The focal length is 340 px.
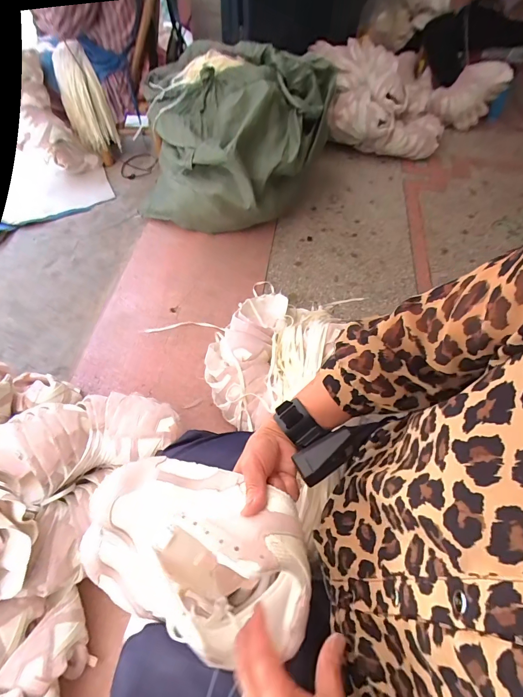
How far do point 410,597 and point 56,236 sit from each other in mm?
1590

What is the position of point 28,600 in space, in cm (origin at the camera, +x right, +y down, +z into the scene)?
(-44.3, 47.8, 64.8)

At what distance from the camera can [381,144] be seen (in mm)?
1692

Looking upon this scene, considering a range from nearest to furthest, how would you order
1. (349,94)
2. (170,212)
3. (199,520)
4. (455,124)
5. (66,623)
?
(199,520)
(66,623)
(170,212)
(349,94)
(455,124)

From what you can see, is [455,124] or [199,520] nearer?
[199,520]

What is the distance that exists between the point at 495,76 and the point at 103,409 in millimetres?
2554

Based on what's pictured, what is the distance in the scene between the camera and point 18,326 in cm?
111.9

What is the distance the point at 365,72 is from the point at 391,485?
1.83 metres

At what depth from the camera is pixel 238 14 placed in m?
1.33

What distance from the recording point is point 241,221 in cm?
122.2

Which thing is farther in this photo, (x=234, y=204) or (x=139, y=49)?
(x=139, y=49)

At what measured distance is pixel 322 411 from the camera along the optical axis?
37.5 centimetres

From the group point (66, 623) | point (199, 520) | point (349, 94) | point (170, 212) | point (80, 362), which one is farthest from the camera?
point (349, 94)

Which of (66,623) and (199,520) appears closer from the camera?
(199,520)

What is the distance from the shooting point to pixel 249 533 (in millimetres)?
301

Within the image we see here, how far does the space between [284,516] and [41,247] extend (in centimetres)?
146.5

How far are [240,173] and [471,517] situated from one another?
1073 mm

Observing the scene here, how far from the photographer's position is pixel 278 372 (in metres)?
0.88

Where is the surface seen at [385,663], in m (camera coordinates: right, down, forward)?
(0.101, 0.255, 0.276)

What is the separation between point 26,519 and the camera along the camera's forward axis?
0.64 meters

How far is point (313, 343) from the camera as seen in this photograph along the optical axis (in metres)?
0.85

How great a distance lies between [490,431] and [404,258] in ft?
4.24

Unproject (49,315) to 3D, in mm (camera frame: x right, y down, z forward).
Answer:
(-696, -109, 1121)
